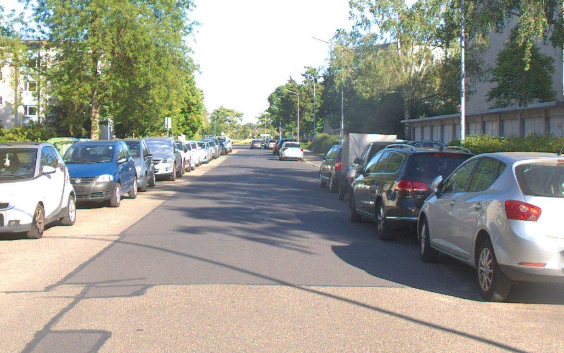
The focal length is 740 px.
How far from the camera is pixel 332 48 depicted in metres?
55.2

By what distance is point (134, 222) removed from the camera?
14.3 metres

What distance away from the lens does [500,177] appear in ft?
25.7

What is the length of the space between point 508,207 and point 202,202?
1179cm

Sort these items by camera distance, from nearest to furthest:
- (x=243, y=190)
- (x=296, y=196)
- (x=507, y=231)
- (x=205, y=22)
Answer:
(x=507, y=231)
(x=296, y=196)
(x=243, y=190)
(x=205, y=22)

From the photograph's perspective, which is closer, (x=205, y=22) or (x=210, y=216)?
(x=210, y=216)

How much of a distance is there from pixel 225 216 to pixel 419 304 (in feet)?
26.5

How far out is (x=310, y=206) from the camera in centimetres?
1743

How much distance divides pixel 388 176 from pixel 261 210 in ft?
16.3

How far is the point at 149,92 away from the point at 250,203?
4407 centimetres

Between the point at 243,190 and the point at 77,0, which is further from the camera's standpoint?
the point at 77,0

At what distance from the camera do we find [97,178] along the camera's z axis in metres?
17.1

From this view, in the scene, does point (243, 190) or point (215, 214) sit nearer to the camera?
point (215, 214)

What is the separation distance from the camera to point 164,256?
988 centimetres

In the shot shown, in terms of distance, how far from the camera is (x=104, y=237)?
11.9 meters

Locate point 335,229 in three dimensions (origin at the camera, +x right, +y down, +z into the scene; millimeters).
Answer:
(927, 878, 13188)

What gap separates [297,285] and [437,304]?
1537mm

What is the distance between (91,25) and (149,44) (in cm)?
436

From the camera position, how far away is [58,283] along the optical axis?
8.17 metres

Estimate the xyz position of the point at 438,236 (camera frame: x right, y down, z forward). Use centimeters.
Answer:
(196, 71, 944)

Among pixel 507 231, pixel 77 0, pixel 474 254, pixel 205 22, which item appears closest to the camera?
pixel 507 231

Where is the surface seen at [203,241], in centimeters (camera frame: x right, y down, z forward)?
(-119, 93, 1118)

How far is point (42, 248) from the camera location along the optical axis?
10795 mm
